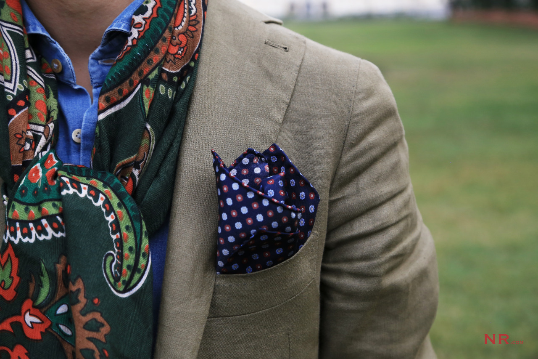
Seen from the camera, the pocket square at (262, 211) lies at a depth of 0.696 meters.
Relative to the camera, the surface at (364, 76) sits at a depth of 0.766 meters.
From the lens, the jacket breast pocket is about 0.741 meters away.
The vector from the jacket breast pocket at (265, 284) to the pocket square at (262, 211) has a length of 0.086 meters.
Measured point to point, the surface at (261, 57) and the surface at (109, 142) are 0.175 meters apart.
